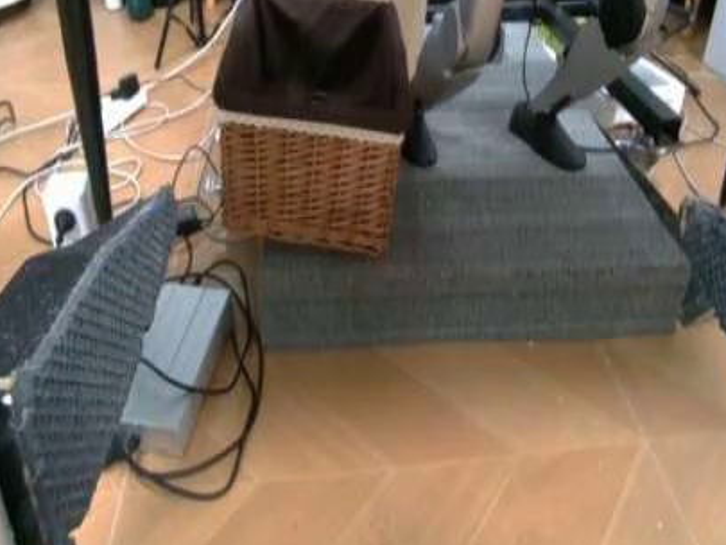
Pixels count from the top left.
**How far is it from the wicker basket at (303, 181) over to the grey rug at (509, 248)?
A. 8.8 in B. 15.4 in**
B.

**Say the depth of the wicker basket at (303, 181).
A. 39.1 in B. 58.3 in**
A.

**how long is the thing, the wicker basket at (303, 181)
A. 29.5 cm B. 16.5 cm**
A.

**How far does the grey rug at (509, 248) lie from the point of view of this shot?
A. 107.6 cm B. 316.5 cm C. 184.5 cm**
A.

